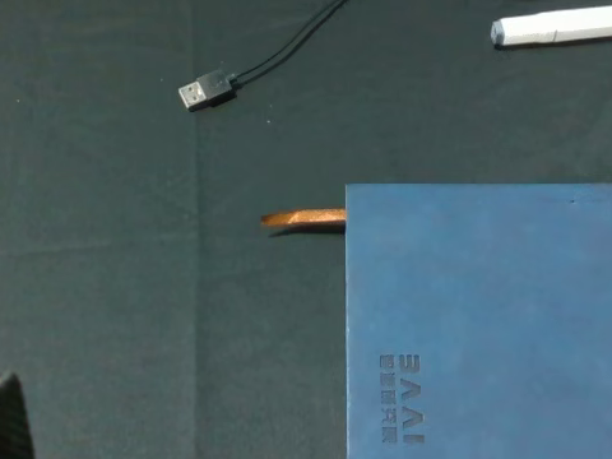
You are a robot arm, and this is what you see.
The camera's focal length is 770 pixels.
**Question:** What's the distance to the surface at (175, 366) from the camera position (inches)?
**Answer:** ~14.7 inches

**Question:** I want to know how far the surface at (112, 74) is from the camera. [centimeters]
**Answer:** ~48.2 centimeters

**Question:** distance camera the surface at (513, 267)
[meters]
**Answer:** ~0.380 meters

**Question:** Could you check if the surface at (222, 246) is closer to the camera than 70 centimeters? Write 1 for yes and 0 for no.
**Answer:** 1

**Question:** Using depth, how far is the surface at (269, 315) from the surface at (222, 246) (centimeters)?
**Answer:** ~4.9 centimeters

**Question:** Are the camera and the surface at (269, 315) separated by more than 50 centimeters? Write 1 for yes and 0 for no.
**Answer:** 0

